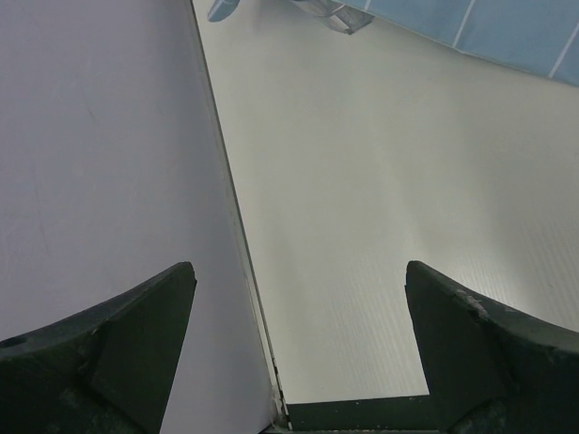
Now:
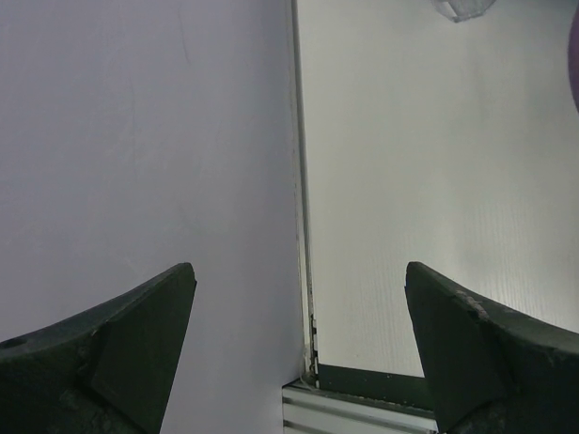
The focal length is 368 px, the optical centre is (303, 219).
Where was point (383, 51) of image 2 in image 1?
[290, 76]
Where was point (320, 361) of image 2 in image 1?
[287, 401]
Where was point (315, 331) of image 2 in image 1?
[276, 370]
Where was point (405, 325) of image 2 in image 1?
[362, 346]
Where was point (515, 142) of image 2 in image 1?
[427, 143]
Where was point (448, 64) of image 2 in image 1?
[352, 79]
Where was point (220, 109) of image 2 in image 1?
[136, 160]
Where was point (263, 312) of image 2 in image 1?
[219, 361]
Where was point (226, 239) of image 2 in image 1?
hidden
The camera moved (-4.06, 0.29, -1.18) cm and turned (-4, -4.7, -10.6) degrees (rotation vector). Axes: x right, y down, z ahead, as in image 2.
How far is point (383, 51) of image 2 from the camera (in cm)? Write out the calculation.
In image 1: (290, 76)
Lens distortion: small
With the camera's turn undone = (290, 76) rotated by (4, 4.7, 10.6) degrees = (350, 48)
Disparity in x = 350 - 383 = -33 px
Pixels from centre = 350 - 303 = 47 px
Depth = (focal length × move right - pixels from centre × move ahead) / disparity = (368 × (-4.06) - 47 × (-1.18)) / (-33) = (-1494.08 - (-55.46)) / (-33) = -1438.62 / (-33) = 43.6 cm
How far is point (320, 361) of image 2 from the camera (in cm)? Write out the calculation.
In image 1: (287, 401)
Lens distortion: small
With the camera's turn undone = (287, 401) rotated by (4, 4.7, 10.6) degrees = (287, 367)
Disparity in x = 287 - 320 = -33 px
Pixels from centre = 287 - 303 = -16 px
Depth = (focal length × move right - pixels from centre × move ahead) / disparity = (368 × (-4.06) - (-16) × (-1.18)) / (-33) = (-1494.08 - 18.88) / (-33) = -1512.96 / (-33) = 45.8 cm
